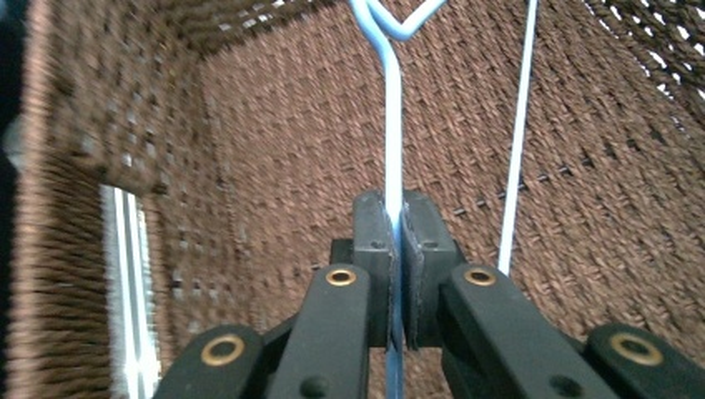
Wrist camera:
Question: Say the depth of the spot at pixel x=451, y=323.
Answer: 7.3 cm

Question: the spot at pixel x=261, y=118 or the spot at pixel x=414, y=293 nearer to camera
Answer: The spot at pixel x=414, y=293

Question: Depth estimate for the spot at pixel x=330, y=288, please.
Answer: 6.9 cm

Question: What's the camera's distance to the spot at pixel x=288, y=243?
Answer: 21.2 cm

